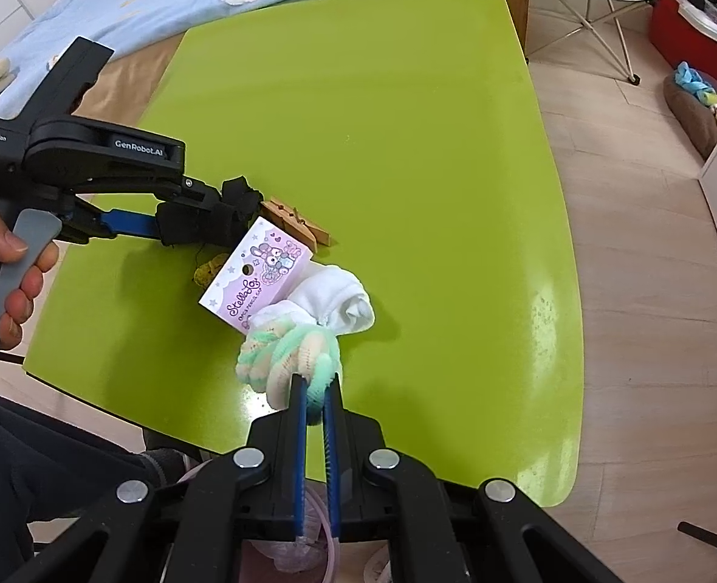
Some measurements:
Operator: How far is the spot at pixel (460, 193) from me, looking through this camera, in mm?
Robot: About 252mm.
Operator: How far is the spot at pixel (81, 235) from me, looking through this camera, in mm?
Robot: About 214mm.
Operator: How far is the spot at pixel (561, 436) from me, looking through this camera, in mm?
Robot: About 179mm.
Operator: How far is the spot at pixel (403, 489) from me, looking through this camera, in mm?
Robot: About 69mm.
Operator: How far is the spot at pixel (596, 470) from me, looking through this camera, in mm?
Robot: About 468mm.
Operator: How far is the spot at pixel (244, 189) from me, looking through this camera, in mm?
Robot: About 241mm.
